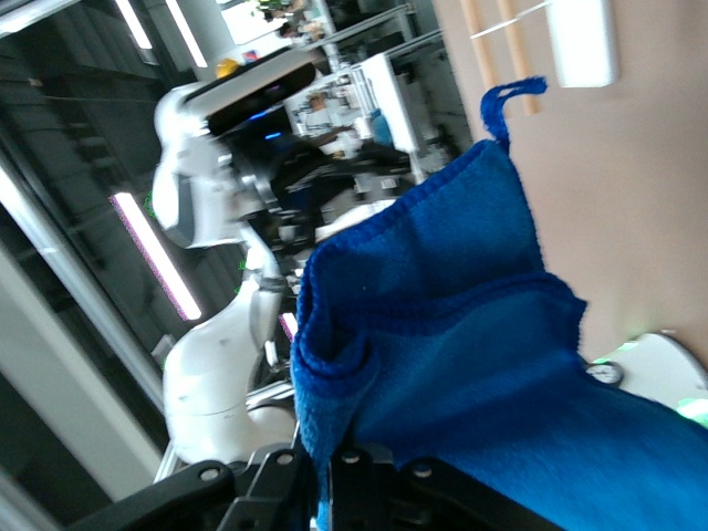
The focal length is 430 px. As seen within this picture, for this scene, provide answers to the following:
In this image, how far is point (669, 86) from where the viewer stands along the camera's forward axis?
0.480 metres

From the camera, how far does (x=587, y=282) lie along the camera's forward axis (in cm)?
85.7

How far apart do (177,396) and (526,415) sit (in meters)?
0.368

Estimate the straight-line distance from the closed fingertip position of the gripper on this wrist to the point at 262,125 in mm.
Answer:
222

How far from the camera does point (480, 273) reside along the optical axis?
0.536 ft

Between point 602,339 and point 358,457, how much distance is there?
0.941 m

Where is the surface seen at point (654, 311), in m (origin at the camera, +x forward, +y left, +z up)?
(0.678, -0.476, -0.071)

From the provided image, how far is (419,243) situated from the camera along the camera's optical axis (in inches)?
6.12

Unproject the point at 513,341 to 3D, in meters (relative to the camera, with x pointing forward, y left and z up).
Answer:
(0.171, -0.063, -0.030)

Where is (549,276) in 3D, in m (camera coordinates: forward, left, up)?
(0.167, -0.075, -0.003)

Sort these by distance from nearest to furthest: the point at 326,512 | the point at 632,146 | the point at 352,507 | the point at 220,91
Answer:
the point at 352,507 → the point at 326,512 → the point at 220,91 → the point at 632,146

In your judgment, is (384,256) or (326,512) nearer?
(326,512)

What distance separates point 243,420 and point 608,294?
0.697 metres

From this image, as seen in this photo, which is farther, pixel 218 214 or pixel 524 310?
pixel 218 214

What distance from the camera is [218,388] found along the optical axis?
0.426 metres

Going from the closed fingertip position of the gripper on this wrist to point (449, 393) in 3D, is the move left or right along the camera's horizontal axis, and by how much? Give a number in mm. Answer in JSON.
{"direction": "right", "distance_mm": 46}

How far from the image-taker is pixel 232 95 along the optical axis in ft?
0.953

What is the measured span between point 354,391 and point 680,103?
55.0 cm

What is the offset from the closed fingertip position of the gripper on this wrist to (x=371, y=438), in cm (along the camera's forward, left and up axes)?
(-1.5, -1.6, 0.0)

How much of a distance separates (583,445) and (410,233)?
9.9cm

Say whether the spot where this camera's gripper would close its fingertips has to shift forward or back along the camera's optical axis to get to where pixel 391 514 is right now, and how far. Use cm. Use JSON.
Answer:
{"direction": "back", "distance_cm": 5.9}

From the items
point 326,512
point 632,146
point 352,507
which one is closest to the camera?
point 352,507

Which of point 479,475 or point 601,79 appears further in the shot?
point 601,79

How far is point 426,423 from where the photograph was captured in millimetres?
158

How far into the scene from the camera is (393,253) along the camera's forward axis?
15.2 cm

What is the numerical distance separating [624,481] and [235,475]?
12.8 centimetres

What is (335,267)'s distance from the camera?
0.143 m
